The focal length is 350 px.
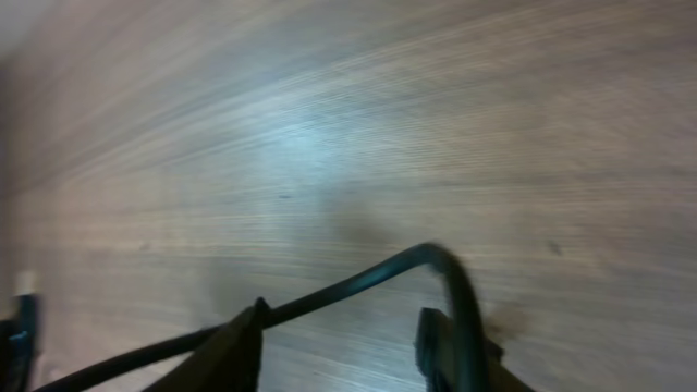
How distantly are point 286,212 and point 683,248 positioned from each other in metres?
0.250

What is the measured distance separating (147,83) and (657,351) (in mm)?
502

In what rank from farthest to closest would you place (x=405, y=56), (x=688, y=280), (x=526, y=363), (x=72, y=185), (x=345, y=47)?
(x=72, y=185) > (x=345, y=47) > (x=405, y=56) > (x=526, y=363) > (x=688, y=280)

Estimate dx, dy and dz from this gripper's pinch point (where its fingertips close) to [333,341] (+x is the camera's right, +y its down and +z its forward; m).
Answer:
(-0.009, 0.081, 0.184)

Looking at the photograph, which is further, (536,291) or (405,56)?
(405,56)

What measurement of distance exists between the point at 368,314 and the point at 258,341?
181mm

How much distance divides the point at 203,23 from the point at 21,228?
637 mm

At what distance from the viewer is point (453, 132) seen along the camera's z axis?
22.2 centimetres

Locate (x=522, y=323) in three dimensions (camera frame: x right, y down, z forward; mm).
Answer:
(103, 75, 205)

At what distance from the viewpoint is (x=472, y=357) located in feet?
0.216

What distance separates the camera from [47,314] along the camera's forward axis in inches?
24.56

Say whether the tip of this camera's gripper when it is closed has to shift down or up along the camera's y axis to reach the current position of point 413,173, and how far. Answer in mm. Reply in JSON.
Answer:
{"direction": "up", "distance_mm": 49}

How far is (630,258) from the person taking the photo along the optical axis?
0.579 ft

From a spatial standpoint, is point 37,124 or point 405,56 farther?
point 37,124

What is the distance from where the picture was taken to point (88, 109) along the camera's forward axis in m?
0.502

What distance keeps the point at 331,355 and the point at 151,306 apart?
0.268 m

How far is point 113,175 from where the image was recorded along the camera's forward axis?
46.8 cm

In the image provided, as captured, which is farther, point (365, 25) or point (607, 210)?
point (365, 25)

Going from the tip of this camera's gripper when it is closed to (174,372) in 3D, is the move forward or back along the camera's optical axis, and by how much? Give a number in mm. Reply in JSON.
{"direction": "back", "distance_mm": 36}

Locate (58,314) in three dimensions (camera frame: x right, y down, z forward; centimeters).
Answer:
(-49.0, 20.4, 59.8)

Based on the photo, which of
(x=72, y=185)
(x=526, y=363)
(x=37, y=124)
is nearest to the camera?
(x=526, y=363)

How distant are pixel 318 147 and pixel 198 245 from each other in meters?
0.185

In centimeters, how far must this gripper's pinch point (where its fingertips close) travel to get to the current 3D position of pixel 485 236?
14.7

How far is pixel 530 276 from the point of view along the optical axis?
0.660ft

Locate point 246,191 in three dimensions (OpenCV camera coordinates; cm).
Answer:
(-9.1, -0.4, 32.7)

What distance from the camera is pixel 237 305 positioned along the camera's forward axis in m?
0.340

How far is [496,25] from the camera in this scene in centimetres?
20.6
